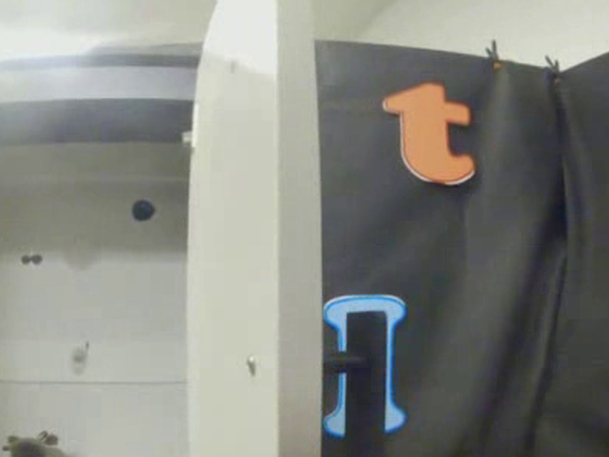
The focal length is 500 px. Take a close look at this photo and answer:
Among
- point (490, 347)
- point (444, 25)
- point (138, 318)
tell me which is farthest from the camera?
point (444, 25)

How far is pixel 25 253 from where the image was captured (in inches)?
28.10

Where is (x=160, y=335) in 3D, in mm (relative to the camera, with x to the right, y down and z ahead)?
(-222, 181, 731)

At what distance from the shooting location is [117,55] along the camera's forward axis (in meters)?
0.596

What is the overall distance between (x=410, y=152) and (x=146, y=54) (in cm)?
57.7

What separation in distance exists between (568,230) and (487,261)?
19.0 centimetres

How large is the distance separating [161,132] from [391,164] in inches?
18.15

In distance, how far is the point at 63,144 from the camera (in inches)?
30.77

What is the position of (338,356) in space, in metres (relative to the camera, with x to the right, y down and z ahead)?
(0.065, 0.274, 0.917)

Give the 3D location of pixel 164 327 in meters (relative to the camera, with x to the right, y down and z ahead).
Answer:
(-0.215, 0.168, 0.737)

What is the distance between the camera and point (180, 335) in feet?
2.424

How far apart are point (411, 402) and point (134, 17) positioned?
1.380 meters

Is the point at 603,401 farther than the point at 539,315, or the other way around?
the point at 539,315

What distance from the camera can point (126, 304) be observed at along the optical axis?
734 millimetres

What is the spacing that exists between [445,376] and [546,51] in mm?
920

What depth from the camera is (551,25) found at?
1.047 meters

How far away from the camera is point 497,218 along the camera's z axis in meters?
0.956

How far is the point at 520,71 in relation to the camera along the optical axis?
1009 millimetres

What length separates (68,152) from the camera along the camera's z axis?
2.563ft

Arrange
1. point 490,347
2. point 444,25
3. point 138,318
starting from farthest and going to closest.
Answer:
point 444,25, point 490,347, point 138,318

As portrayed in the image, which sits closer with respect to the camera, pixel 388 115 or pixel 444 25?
pixel 388 115

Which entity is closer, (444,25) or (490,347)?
(490,347)

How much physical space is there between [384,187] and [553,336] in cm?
47.6
